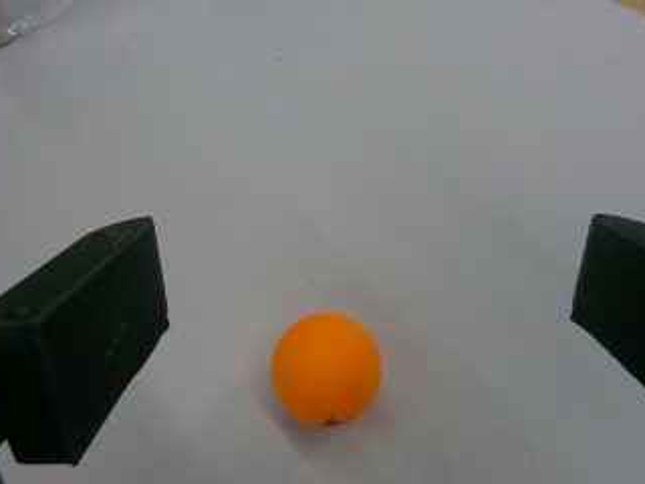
[request] For this photo, is point (91, 319) or point (478, 357) closer to the camera?
A: point (478, 357)
B: point (91, 319)
[reply] B
[request] Point (170, 140) or point (603, 305), which one's closer?
A: point (603, 305)
B: point (170, 140)
[reply] A
[request] Depth of point (55, 67) from the viewer?
A: 141 cm
B: 82 cm
C: 47 cm
D: 27 cm
[reply] D
[request] Compute the depth of point (269, 101) in camera coordinates.
A: 26 cm
B: 45 cm
[reply] A
